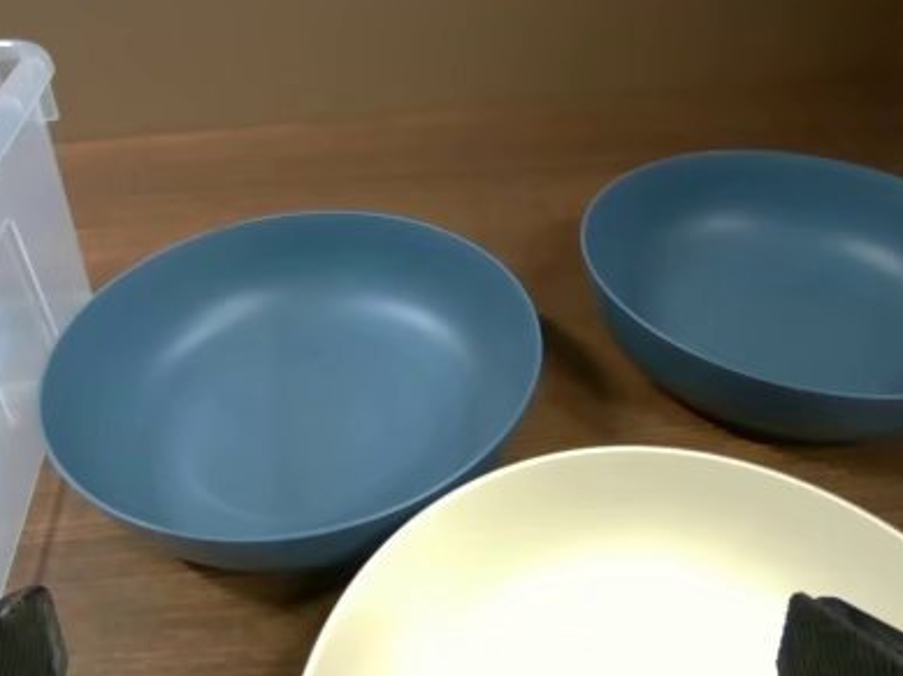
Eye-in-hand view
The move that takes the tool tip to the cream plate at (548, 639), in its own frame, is 4 centimeters right, 12 centimeters down and 12 centimeters forward.
